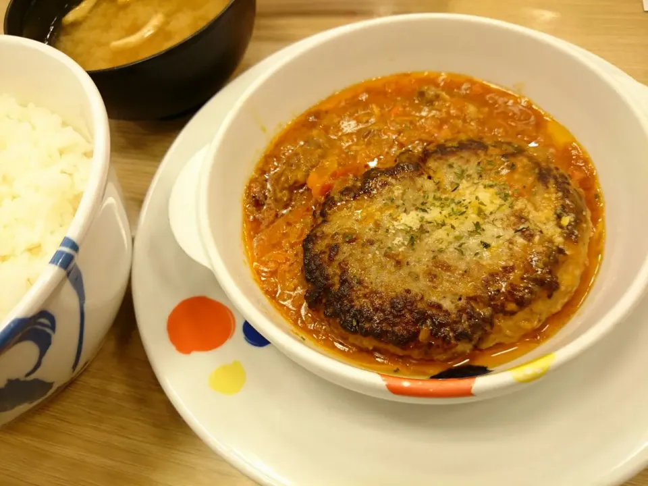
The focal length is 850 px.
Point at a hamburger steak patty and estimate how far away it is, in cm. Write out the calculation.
Pixel: (448, 249)
Edges: (308, 283), (588, 214)
Apparent size = √((588 - 308)² + (283 - 214)²) = 288 px
Actual size ≈ 10.5 cm
Depth = focal length · actual size / apparent size = 850 · 10.5 / 288 = 31.0 cm
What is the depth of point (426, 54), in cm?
37.6
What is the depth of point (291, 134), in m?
0.37
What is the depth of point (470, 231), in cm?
31.1
